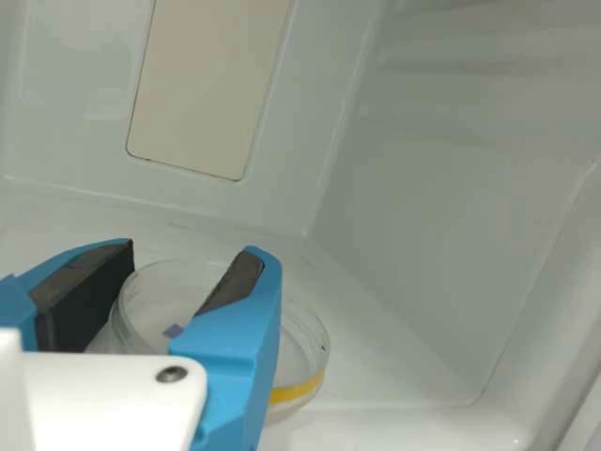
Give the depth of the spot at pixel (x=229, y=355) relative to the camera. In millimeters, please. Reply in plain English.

Roughly 73 mm from the viewpoint.

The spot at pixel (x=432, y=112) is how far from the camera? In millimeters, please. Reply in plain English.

Looks like 268 mm.

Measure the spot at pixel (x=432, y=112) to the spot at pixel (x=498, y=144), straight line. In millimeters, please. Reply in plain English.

Around 60 mm, point to point.

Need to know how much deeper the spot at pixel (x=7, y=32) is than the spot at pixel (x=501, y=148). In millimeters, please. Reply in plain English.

Roughly 46 mm.

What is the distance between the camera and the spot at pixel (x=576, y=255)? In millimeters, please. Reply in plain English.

About 178 mm.

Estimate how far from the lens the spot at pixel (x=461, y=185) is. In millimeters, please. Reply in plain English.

It's about 239 mm away.

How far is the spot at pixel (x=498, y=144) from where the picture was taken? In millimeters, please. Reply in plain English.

Around 221 mm.

